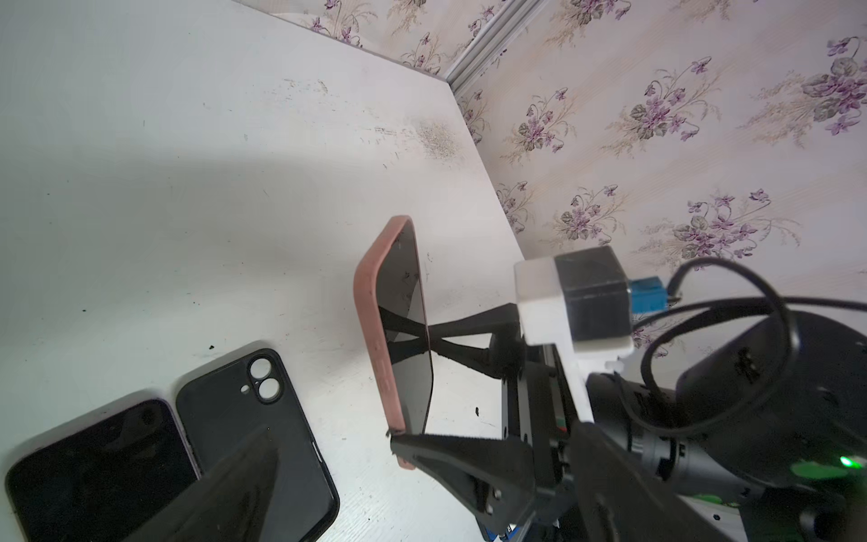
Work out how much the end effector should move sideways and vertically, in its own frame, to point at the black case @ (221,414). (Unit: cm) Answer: left 16.0 cm; down 11.4 cm
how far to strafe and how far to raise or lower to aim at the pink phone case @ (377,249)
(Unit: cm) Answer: left 2.5 cm; up 2.6 cm
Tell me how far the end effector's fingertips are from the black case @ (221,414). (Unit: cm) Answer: 22.0 cm
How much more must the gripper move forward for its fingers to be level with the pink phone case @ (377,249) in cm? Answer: 7.8 cm
